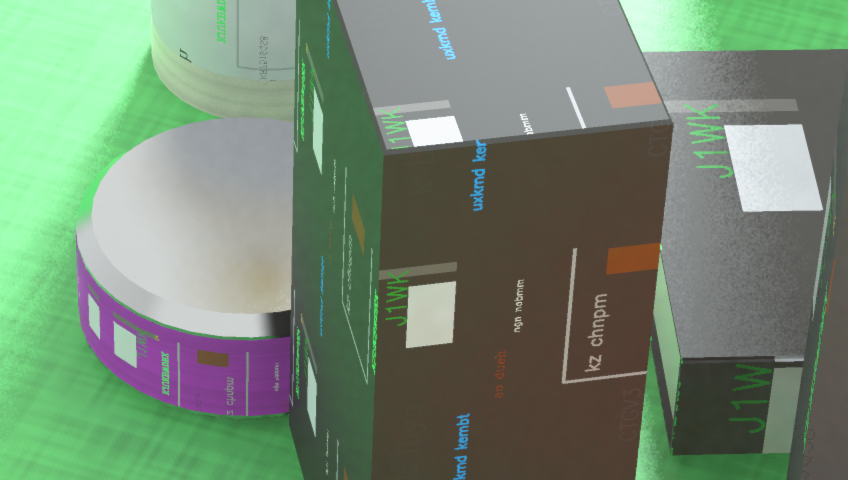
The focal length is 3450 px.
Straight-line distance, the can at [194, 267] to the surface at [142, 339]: 2.2 centimeters.
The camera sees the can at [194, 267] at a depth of 84.7 centimeters.
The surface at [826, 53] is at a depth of 92.9 centimeters.
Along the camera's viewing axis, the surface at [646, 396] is 86.9 centimeters out.
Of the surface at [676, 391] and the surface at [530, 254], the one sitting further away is the surface at [676, 391].
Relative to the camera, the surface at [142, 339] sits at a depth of 84.4 centimeters.
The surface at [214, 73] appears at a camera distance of 94.0 centimeters.
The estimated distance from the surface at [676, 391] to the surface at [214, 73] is 17.5 centimeters.
